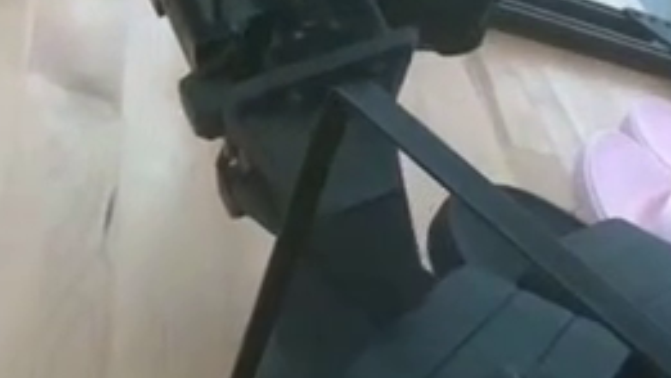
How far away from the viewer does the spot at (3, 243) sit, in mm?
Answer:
Seen from the camera, the spot at (3, 243) lies at a depth of 358 millimeters.
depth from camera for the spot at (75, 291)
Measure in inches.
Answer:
The range from the camera to the spot at (75, 291) is 13.8 inches.
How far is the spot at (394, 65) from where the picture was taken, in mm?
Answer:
From the viewpoint of this photo, the spot at (394, 65) is 240 millimeters away.
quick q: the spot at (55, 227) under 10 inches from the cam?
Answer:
No
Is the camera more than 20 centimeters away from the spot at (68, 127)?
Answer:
Yes
